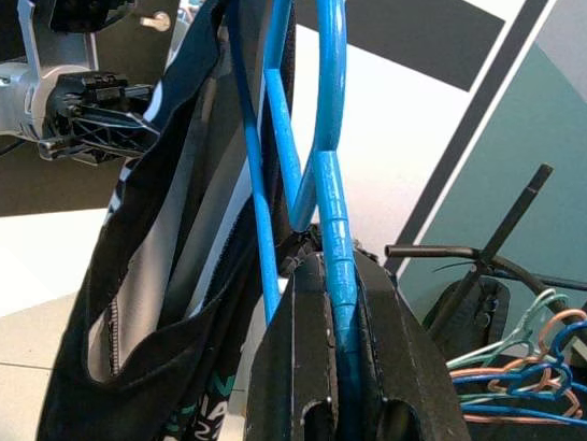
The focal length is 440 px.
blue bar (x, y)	(330, 236)
